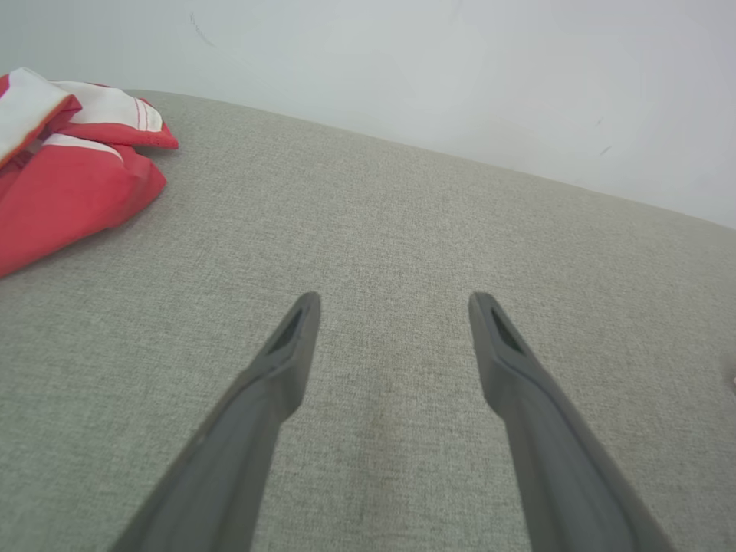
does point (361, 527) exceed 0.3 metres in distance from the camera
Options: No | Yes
No
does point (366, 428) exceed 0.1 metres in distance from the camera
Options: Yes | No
Yes
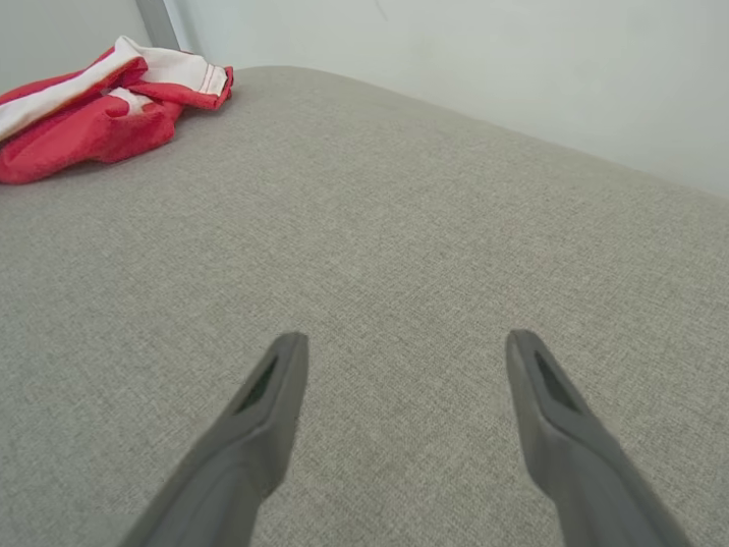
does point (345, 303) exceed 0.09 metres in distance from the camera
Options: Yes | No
Yes
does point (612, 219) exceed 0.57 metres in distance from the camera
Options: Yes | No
No
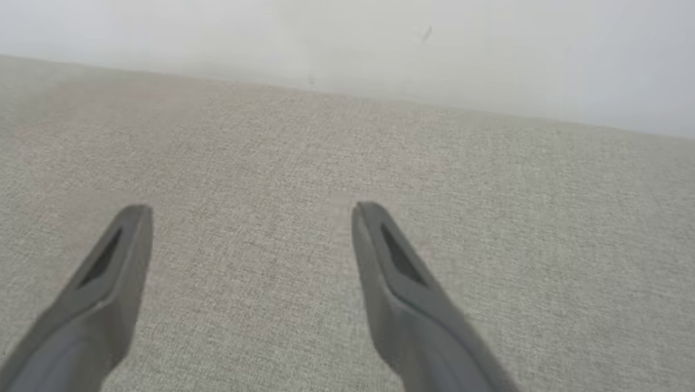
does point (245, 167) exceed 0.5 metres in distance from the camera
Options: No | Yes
No
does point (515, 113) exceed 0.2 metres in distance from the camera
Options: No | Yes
Yes
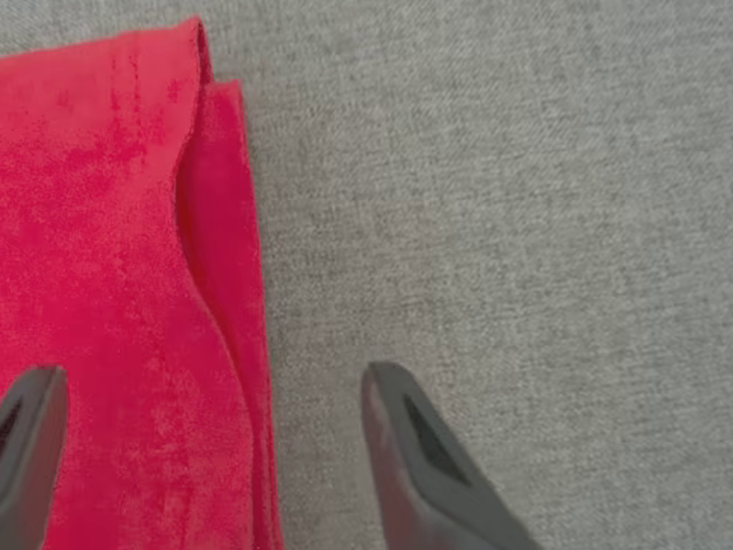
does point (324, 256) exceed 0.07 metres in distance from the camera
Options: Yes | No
Yes
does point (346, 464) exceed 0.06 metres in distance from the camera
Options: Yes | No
Yes
